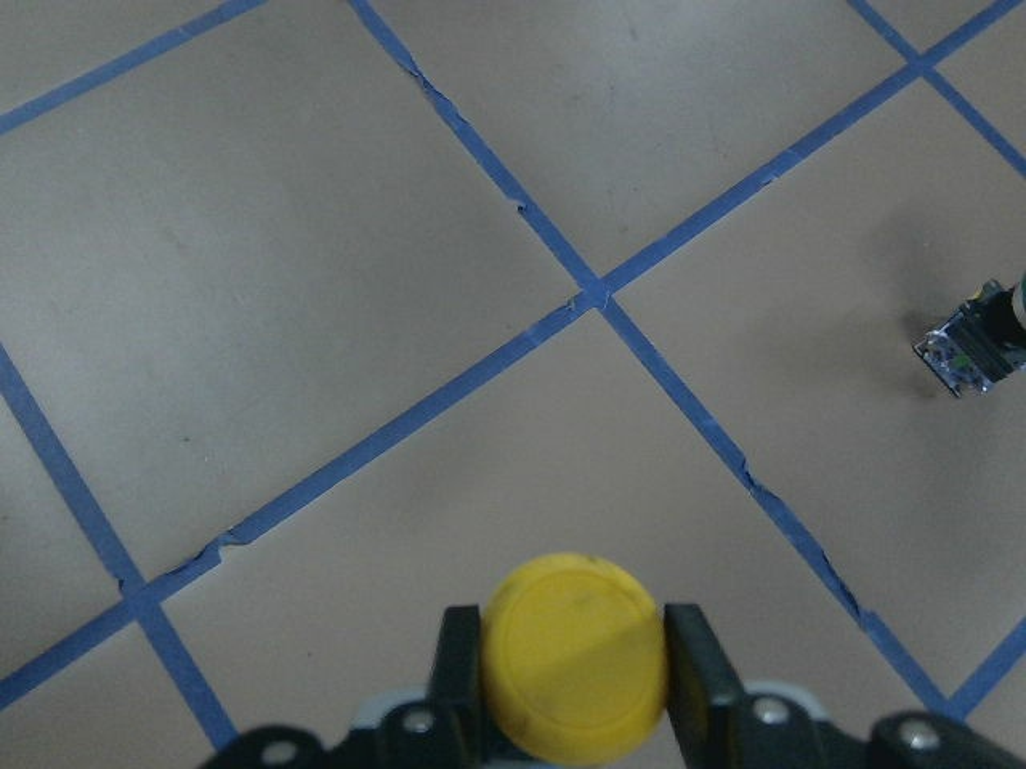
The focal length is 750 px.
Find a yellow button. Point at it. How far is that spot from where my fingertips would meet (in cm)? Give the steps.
Where the fingertips would meet: at (571, 652), depth ≈ 16.0 cm
Yellow button: at (571, 628), depth ≈ 14.6 cm
Ahead = object depth - fingertip depth = 14.6 - 16.0 = -1.4 cm
Right of the fingertips ≈ -0.1 cm
Down from the fingertips ≈ -1.0 cm
Distance = √(ahead² + right² + down²) = √((-1.4)² + (-0.1)² + (-1.0)²) = 1.7 cm
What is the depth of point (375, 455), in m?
0.33
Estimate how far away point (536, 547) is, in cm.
32.2
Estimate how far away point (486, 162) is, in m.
0.38
